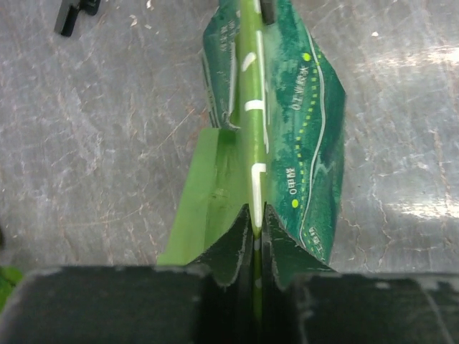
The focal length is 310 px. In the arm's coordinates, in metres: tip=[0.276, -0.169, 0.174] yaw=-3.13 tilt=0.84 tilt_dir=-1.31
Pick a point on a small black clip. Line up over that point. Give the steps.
Small black clip: pixel (66, 29)
Going straight down, the gripper lands at: (303, 180)
Gap right in the picture ≈ -0.264 m
Gap up in the picture ≈ 0.167 m
Picture right, in the arm's axes = (cos(yaw), sin(yaw)) = (cos(-3.13), sin(-3.13)) = (-1.000, -0.012)
Picture up, in the arm's axes = (-sin(yaw), cos(yaw)) = (0.012, -1.000)
Move = gap right × picture right + gap up × picture up = -0.264 × (-1.000, -0.012) + 0.167 × (0.012, -1.000) = (0.266, -0.164) m
Goal = tip + move = (0.276, -0.169) + (0.266, -0.164) = (0.542, -0.333) m
Distance to move = √(0.266² + (-0.164)²) = 0.312 m
Lined up to begin with (within 0.02 m)? 0.312 ≥ 0.02, so no
